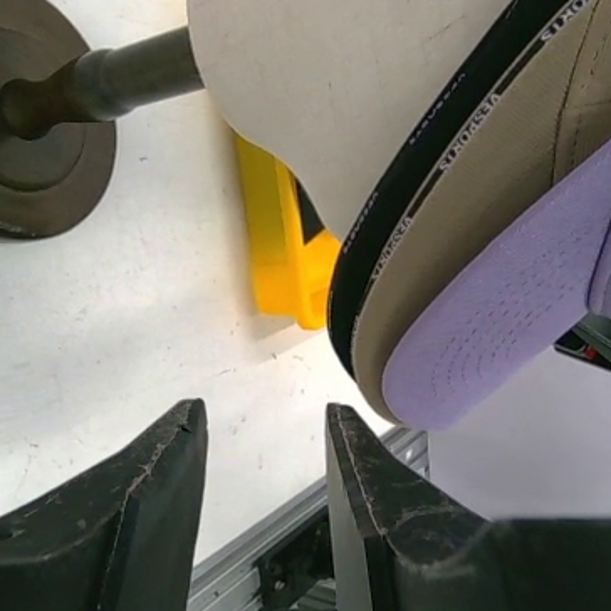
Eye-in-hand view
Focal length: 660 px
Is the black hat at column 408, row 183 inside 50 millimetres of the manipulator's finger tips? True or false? false
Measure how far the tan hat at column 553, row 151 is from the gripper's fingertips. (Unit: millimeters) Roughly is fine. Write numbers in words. ninety-three millimetres
